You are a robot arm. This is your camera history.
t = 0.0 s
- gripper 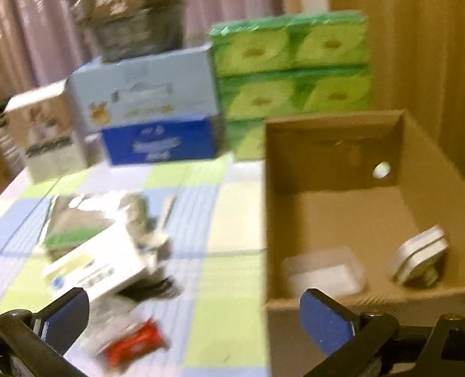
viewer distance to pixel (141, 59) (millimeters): 593
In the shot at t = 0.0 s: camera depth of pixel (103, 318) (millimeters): 340
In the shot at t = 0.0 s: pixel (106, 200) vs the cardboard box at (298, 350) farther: pixel (106, 200)
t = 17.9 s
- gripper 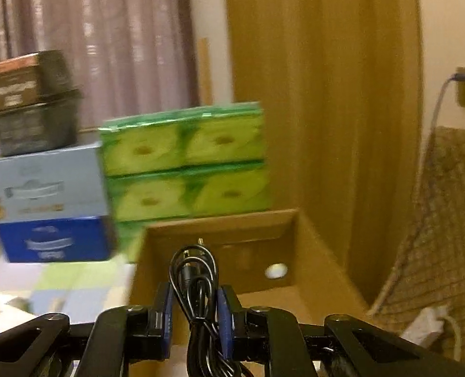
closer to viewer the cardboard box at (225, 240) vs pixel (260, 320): pixel (260, 320)
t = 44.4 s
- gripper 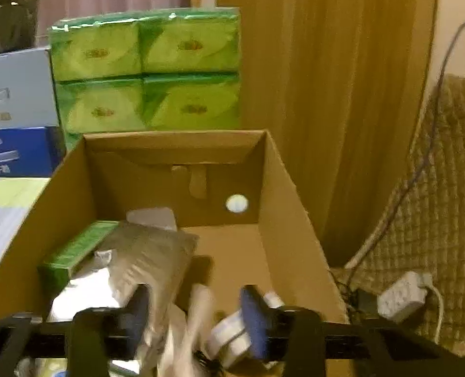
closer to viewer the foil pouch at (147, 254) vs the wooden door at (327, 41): foil pouch
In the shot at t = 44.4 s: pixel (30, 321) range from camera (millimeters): 76
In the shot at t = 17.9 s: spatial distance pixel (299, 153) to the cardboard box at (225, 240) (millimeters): 402
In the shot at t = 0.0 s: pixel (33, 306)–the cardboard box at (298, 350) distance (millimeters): 355
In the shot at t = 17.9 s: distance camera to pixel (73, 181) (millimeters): 568
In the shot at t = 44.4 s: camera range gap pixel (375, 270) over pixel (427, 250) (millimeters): 159
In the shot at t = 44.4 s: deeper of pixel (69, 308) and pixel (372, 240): pixel (372, 240)
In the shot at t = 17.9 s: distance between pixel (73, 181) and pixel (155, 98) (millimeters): 983
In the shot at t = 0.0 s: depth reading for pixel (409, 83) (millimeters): 773
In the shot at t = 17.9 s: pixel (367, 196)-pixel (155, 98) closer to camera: pixel (367, 196)
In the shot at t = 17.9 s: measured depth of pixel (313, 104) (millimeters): 787
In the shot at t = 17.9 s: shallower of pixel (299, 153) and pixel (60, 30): pixel (299, 153)
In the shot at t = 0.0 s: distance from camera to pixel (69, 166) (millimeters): 705
